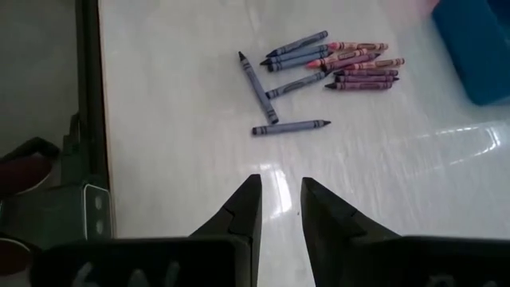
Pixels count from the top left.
Which half of the picture would contain the purple crayon at (337, 64), right or left, after a flip that keeps the top and bottom edges where they are?
a. left
b. right
a. left
Trimming the image from the bottom edge upward, which of the blue crayon at (304, 42) or the grey-blue crayon at (268, 108) stays visible longer?
a. the grey-blue crayon
b. the blue crayon
b. the blue crayon
Looking from the bottom of the picture upward, is the grey-blue crayon at (268, 108) seen later than the purple crayon at (337, 64)?
a. no
b. yes
a. no
Turn this picture through a full turn: is the purple crayon at (337, 64) then on the right or left of it?
a. right
b. left
a. right
